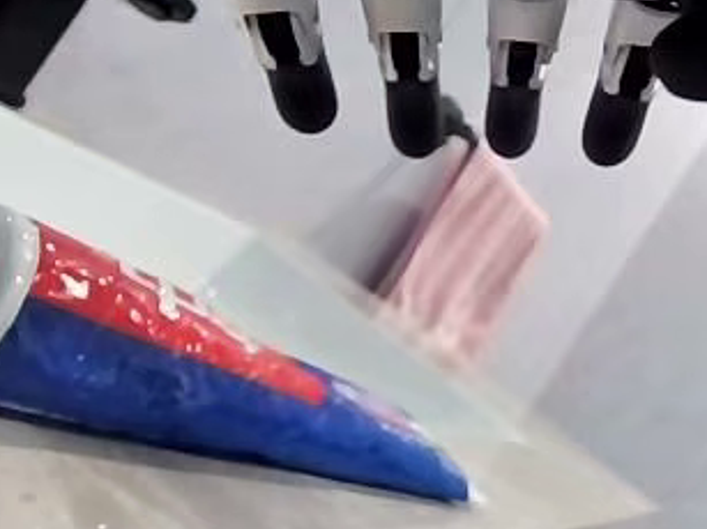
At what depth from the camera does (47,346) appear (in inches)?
5.85

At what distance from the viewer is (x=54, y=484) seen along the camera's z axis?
0.503 feet

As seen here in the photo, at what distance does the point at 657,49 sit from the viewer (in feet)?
0.225

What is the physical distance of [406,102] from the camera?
7.79 inches

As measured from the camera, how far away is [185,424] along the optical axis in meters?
0.178

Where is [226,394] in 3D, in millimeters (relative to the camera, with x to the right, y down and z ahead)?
(-32, 33, 184)

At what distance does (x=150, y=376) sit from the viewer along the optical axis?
166 millimetres

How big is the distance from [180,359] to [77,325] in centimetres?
2.7

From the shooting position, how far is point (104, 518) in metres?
0.151

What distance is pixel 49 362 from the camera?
0.492ft

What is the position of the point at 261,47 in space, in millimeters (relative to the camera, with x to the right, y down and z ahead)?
(-19, -47, 157)

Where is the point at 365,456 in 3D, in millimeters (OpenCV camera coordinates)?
(4, 65, 237)

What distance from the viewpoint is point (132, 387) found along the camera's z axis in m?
0.163
